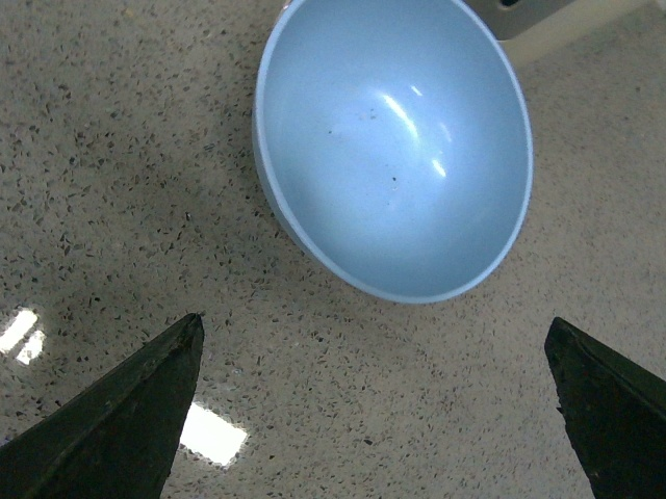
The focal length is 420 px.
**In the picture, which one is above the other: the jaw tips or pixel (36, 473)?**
The jaw tips.

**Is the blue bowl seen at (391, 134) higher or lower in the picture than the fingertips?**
Higher.

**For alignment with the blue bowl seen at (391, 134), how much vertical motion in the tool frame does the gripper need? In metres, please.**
0.011 m up.

